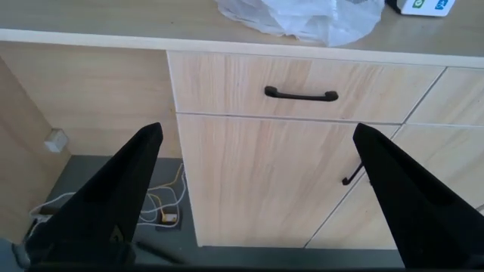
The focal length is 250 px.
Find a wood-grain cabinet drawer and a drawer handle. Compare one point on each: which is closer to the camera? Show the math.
Wood-grain cabinet drawer: at (268, 166), depth ≈ 61.1 cm
Drawer handle: at (330, 97), depth ≈ 43.9 cm
Comparison: 43.9 < 61.1
Closer: drawer handle
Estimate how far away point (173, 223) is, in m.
1.135
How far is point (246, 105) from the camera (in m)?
0.466
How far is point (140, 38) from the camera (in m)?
0.363
